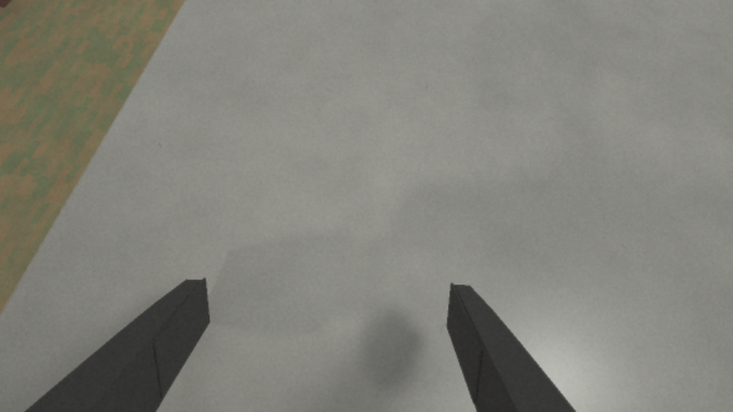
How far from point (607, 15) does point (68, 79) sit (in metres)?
1.023

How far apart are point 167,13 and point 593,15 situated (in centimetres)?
106.6

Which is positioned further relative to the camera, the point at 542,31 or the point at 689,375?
the point at 542,31

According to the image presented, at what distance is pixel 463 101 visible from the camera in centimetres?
18.9

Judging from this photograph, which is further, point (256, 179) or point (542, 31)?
point (542, 31)

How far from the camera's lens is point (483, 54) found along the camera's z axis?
206 mm

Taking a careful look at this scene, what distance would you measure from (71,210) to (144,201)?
22mm

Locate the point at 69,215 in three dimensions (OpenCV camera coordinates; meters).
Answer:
(-0.098, 0.003, 0.135)

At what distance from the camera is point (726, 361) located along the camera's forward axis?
0.149 metres

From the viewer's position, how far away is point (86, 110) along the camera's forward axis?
0.855 meters

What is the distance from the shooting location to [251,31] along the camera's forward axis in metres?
0.188

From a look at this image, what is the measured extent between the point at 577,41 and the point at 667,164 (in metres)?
0.079

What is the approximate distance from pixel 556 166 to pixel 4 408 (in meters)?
0.203

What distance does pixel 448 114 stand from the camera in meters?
0.184

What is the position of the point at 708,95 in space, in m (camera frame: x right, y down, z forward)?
(0.177, -0.057, 0.219)

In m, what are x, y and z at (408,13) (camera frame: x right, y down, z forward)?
(0.021, -0.098, 0.212)

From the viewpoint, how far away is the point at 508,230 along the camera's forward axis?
0.160 metres

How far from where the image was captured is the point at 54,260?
0.420ft

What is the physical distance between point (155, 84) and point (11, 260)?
752mm

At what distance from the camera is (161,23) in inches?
39.50
